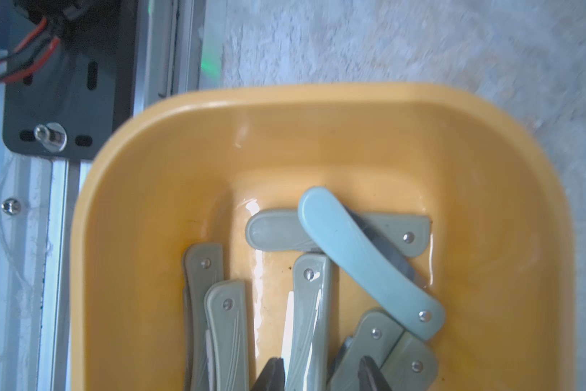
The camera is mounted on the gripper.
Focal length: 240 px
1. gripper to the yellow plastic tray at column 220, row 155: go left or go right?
left
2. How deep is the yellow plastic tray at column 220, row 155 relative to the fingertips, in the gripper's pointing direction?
5.0cm
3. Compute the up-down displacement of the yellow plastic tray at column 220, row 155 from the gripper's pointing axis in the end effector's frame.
up by 6.5cm
